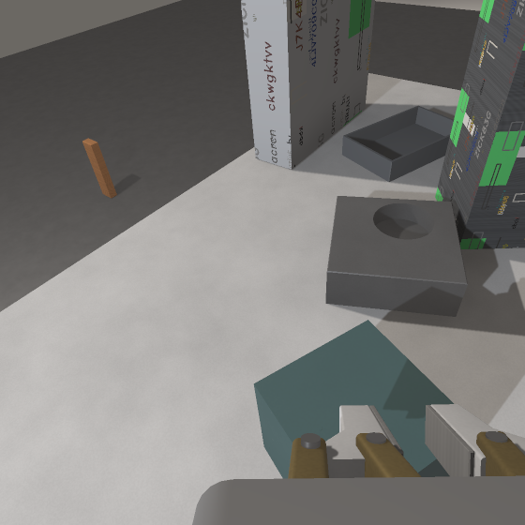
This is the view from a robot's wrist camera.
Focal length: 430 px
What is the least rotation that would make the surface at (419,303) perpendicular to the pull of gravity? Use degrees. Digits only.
90

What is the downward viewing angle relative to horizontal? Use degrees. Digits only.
43

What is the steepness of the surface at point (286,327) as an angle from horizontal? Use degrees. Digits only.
0

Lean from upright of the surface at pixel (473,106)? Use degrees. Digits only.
0

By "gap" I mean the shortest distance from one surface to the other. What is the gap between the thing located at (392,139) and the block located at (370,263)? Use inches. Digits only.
2.4

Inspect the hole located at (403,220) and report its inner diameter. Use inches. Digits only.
1.4

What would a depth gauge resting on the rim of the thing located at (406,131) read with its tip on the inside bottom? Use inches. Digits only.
0.6

